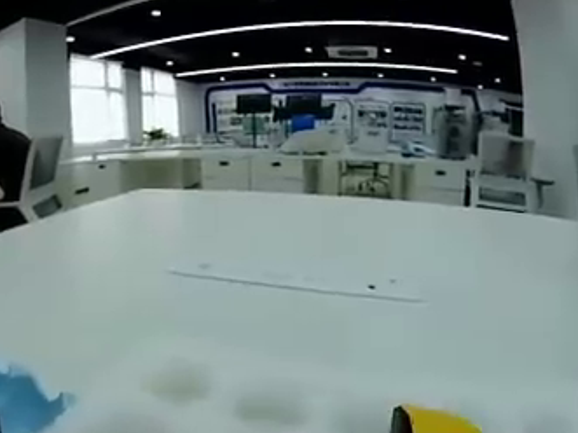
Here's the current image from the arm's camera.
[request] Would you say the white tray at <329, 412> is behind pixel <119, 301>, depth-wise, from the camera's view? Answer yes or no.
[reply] no
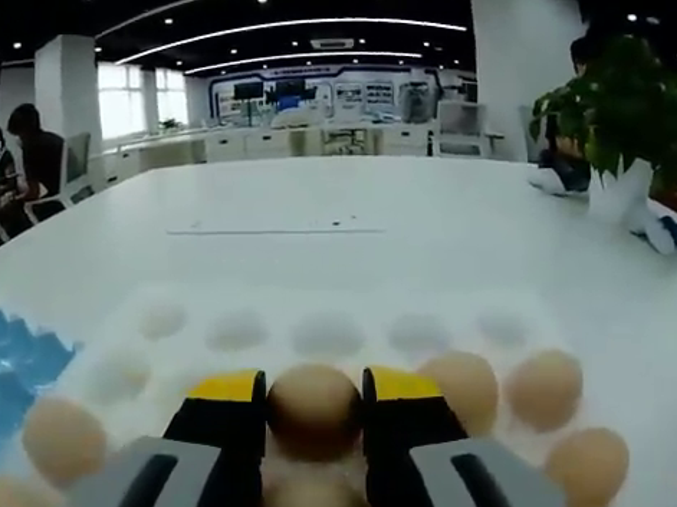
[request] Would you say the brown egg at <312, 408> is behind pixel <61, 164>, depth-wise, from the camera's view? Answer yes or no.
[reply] no
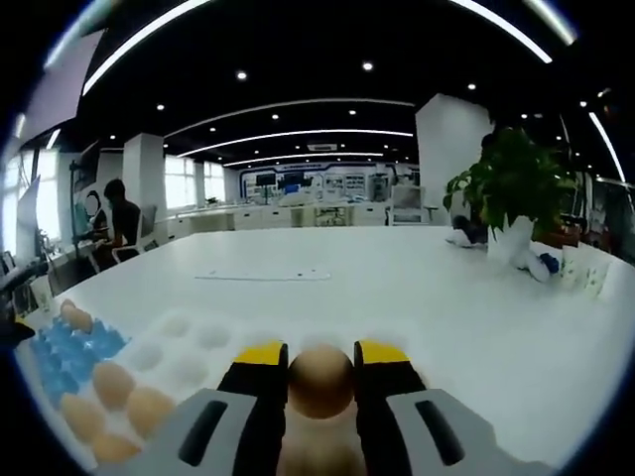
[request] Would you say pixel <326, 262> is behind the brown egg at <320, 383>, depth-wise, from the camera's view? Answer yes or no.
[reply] yes
